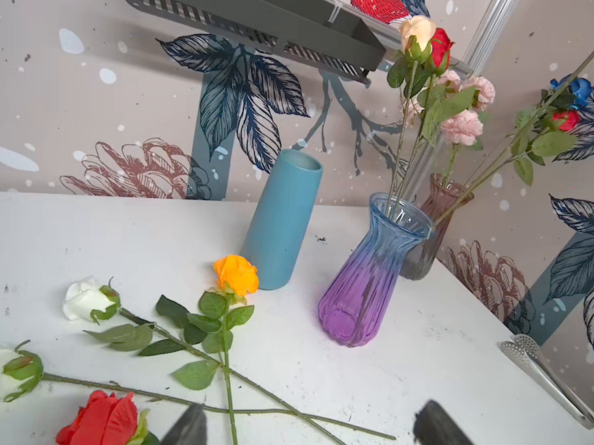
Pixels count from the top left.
Input: What width must the gripper clear to close on the plain blue vase at (285, 207) in mm? A rough figure will do.
Output: Close to 86 millimeters.
Input: Which sits further from the lens, the red rose at (100, 433) or the plain blue vase at (285, 207)?
Output: the plain blue vase
Input: I'm curious how long the plain blue vase at (285, 207) is. (Unit: mm) A rough figure will do.
Output: Probably 214 millimeters.
